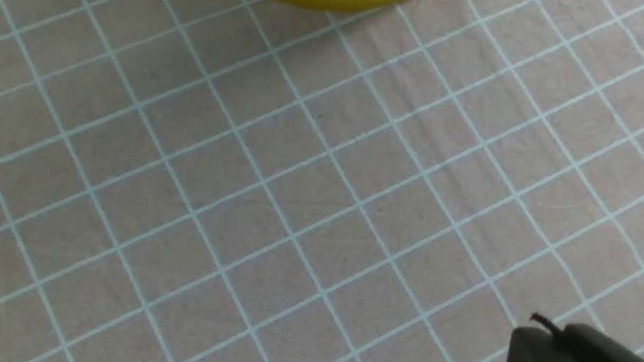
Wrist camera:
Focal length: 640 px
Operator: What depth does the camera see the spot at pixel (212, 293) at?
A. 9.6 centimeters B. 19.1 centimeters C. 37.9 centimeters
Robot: C. 37.9 centimeters
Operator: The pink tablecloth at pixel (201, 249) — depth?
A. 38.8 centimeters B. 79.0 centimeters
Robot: A. 38.8 centimeters
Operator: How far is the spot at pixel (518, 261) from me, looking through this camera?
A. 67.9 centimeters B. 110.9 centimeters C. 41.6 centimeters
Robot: C. 41.6 centimeters
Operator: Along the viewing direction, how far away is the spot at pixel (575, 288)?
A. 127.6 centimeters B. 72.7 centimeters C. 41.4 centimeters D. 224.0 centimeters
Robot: C. 41.4 centimeters
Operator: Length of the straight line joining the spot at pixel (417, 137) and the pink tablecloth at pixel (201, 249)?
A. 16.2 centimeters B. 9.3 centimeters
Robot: A. 16.2 centimeters
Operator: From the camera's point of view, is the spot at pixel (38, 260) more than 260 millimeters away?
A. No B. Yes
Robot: B. Yes
